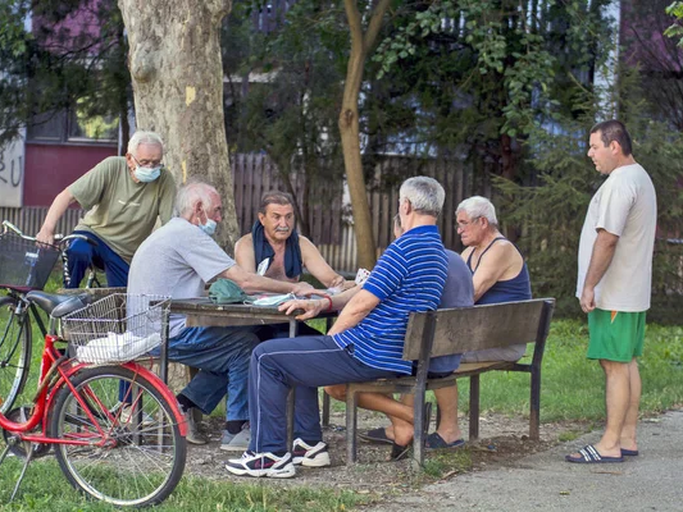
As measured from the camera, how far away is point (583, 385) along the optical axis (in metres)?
10.5

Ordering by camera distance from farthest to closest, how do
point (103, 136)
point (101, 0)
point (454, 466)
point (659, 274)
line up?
point (103, 136), point (101, 0), point (659, 274), point (454, 466)

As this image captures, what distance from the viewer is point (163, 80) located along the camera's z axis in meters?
8.85

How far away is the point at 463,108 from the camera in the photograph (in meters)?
20.6

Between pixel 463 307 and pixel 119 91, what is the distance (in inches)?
613

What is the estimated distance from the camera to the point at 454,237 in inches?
934

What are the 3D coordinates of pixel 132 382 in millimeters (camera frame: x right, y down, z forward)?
(-923, 558, 5725)

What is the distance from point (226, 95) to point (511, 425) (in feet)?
49.0

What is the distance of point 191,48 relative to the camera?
8881mm

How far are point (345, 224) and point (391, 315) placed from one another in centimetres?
1741

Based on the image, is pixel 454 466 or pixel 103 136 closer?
pixel 454 466

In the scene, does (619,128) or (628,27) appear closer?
(619,128)

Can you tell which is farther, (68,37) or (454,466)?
(68,37)

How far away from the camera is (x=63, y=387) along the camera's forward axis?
228 inches

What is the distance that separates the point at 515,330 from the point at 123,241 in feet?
8.23

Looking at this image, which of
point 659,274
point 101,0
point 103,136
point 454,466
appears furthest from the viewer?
point 103,136

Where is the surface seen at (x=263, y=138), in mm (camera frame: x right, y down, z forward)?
(-1333, -1999, 22092)

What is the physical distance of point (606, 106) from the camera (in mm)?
15958

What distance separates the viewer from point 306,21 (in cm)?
1933

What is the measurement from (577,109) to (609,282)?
988 cm

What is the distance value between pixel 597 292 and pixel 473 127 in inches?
530

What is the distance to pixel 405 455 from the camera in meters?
7.08

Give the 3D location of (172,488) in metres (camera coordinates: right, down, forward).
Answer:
(-0.73, 1.01, 5.61)
